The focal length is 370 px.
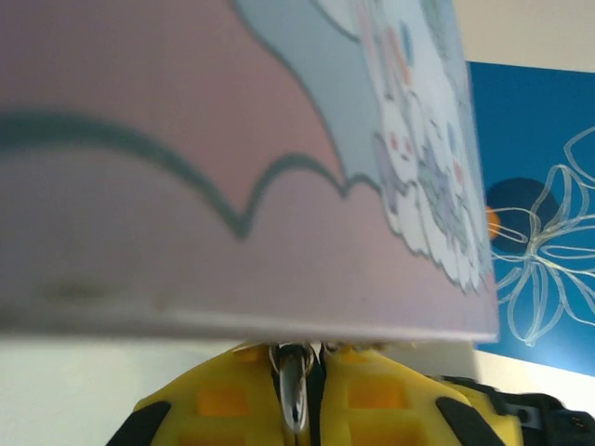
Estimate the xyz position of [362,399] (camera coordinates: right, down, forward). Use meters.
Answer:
(0.012, 0.034, 0.070)

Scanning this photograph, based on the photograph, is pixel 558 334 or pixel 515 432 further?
pixel 558 334

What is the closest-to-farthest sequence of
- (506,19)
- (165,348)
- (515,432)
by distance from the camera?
(515,432), (165,348), (506,19)

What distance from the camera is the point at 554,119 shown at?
0.50m

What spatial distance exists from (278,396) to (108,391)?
150mm

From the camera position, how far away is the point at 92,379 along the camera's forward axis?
0.16m

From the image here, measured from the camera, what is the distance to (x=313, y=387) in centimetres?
7.0

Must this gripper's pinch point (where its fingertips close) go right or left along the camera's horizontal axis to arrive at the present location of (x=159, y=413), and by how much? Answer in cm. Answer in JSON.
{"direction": "left", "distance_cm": 2.4}

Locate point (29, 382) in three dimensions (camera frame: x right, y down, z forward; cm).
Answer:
(-9.7, 5.8, 13.0)

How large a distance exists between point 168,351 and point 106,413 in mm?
54

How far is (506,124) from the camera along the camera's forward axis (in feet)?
1.70

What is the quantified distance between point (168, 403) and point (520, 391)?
0.64 meters

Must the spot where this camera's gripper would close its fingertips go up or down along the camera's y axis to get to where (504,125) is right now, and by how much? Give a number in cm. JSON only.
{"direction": "up", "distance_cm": 17.3}

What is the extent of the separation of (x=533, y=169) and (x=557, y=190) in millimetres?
43

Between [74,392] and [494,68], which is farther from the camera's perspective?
[494,68]

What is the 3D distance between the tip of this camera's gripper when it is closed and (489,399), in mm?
91

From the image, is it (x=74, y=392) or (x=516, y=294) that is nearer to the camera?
(x=74, y=392)

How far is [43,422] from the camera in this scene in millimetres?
140

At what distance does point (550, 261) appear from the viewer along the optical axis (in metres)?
0.52

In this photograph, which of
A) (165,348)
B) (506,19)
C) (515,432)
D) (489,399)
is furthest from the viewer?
(506,19)

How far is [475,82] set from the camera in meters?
0.52

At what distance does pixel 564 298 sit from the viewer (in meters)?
0.52

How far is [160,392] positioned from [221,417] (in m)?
0.01

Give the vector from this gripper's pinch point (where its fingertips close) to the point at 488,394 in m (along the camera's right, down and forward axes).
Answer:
(0.074, 0.034, 0.051)

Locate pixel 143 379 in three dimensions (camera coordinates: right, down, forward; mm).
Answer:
(-87, 89, 205)

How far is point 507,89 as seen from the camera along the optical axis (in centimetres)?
51.4

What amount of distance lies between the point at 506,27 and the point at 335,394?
0.61 m
